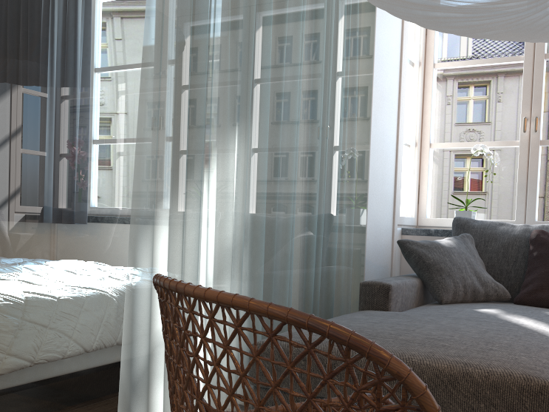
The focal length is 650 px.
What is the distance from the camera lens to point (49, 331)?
1.65 metres

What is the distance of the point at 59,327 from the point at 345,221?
1.93 m

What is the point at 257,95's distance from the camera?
100 inches

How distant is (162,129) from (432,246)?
183 cm

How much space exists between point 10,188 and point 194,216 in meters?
0.75

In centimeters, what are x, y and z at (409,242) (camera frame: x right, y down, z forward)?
(71, 19, 341)

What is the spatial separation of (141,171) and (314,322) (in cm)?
144

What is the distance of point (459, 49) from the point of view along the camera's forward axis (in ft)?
201

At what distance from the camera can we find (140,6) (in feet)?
6.39

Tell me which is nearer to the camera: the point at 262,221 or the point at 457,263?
the point at 262,221

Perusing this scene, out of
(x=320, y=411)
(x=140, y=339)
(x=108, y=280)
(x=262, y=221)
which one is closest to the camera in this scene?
(x=320, y=411)

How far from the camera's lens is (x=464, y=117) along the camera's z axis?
200 feet

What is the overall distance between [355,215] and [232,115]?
4.21 feet

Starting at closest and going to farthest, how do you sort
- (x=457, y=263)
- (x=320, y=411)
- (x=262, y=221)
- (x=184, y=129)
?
(x=320, y=411) < (x=184, y=129) < (x=262, y=221) < (x=457, y=263)

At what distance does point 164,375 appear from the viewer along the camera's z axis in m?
2.06

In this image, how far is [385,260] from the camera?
3.91 metres

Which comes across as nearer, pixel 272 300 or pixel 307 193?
pixel 272 300

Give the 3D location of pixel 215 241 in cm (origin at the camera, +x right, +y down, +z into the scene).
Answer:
(-21, 13, 231)

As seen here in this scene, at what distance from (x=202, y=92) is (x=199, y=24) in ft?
0.72

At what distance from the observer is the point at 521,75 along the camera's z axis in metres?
58.1

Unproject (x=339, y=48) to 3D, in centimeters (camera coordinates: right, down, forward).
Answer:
(31, -76, 323)

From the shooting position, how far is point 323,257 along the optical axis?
3120 millimetres

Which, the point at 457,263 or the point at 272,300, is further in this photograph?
the point at 457,263
